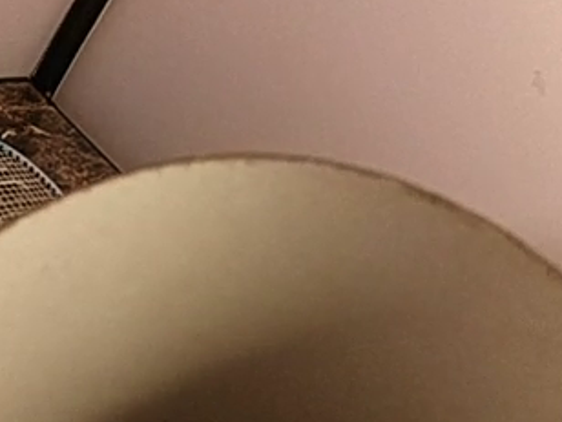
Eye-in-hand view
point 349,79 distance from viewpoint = 69.8 cm
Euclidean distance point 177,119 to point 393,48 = 28.8 cm
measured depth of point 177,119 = 79.0 cm
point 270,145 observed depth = 74.8 cm
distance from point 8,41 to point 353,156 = 45.8 cm
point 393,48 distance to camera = 67.3 cm
